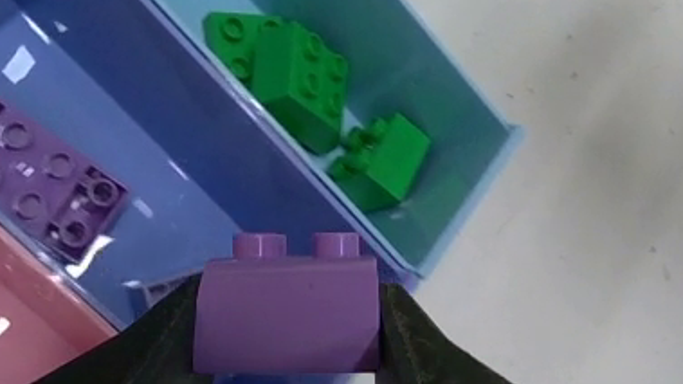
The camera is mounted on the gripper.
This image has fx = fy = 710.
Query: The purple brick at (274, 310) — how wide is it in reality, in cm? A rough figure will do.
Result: Approximately 2 cm
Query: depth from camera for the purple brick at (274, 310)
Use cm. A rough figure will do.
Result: Approximately 13 cm
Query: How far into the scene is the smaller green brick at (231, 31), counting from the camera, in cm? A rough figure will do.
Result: Approximately 28 cm
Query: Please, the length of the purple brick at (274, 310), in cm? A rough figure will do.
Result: Approximately 3 cm
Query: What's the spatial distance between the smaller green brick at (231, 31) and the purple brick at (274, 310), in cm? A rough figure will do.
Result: Approximately 18 cm
